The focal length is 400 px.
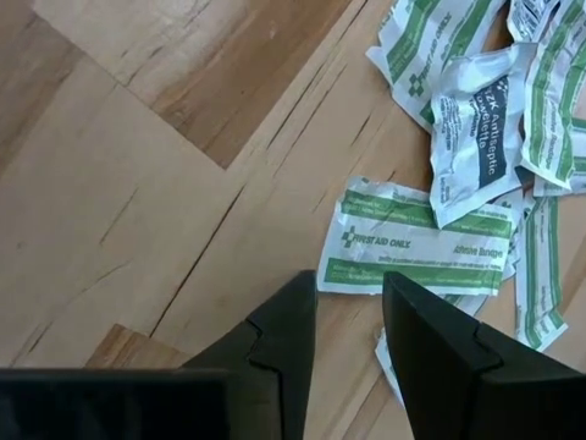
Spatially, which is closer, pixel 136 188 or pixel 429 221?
pixel 136 188

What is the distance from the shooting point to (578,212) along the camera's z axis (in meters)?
0.205

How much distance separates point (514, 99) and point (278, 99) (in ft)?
0.319

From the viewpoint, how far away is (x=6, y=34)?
2.76 inches

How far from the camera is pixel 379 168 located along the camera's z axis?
119 mm

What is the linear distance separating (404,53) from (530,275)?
0.452ft

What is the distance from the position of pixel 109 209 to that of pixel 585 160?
0.213 meters

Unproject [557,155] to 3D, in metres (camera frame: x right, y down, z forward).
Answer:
(0.112, -0.027, 0.162)

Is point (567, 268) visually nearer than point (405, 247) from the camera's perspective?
No

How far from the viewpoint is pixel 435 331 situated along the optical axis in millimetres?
68

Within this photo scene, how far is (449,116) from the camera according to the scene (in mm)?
125

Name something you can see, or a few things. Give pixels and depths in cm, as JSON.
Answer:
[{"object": "green-and-white strip", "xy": [425, 238], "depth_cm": 13.6}]

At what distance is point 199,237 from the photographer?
0.314ft

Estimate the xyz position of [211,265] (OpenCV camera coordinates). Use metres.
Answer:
(-0.020, 0.011, 0.099)

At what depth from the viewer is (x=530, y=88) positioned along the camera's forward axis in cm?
14.6

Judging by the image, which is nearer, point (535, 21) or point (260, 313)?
point (260, 313)

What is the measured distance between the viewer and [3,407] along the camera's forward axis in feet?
0.117

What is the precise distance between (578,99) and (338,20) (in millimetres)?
137
